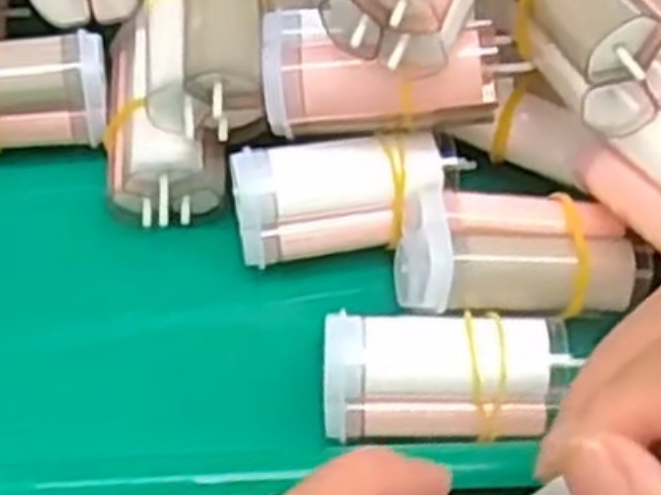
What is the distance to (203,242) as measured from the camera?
0.359 meters

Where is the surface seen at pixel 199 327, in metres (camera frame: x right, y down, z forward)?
(-0.040, 0.025, 0.353)

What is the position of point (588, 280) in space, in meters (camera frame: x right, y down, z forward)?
(0.072, 0.009, 0.318)

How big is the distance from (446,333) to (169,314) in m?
0.095

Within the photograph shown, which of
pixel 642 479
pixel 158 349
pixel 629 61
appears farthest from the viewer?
pixel 158 349

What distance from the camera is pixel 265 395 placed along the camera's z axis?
1.140 feet

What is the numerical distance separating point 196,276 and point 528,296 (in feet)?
0.346

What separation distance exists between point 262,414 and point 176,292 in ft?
0.153

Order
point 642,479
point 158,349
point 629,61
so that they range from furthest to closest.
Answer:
point 158,349, point 629,61, point 642,479

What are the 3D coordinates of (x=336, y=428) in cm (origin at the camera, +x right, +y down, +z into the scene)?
(0.2, 4.8, 30.5)

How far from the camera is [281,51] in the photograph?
0.311m

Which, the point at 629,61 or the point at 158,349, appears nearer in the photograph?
the point at 629,61

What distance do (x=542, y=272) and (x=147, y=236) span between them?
0.410 feet

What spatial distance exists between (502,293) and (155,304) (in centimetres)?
10.9

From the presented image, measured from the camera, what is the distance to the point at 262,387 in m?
0.348

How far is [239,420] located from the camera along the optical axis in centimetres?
34.7

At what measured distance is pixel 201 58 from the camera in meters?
0.312

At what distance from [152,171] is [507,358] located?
117 mm

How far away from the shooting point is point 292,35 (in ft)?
1.030

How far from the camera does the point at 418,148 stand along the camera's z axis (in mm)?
332

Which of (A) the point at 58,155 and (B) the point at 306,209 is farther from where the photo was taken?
(A) the point at 58,155

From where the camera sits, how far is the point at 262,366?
34.9cm

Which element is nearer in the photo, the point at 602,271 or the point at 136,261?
the point at 602,271
